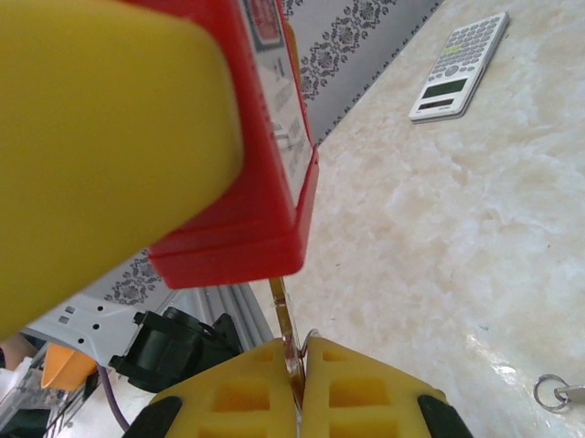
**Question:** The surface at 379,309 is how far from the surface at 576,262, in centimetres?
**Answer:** 17.1 cm

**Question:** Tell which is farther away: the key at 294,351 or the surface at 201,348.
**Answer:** The surface at 201,348

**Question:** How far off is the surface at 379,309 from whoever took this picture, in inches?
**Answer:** 14.5 in

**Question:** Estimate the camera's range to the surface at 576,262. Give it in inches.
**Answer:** 10.6 in

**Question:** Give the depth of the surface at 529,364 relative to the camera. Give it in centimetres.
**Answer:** 25.3 cm

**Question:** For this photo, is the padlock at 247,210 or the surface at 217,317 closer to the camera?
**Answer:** The padlock at 247,210

